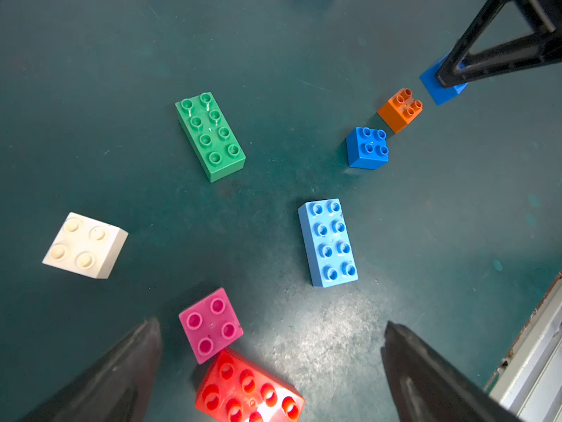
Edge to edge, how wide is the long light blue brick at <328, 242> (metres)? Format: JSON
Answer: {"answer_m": 0.035}
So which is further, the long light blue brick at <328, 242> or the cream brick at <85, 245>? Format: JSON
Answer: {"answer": "long light blue brick"}
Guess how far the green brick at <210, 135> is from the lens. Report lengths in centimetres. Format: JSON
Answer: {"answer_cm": 18.2}
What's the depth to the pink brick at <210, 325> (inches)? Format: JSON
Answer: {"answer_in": 5.9}
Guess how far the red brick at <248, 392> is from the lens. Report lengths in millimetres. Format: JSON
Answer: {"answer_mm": 141}
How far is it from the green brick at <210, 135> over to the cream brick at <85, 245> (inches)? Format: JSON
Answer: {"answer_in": 4.2}
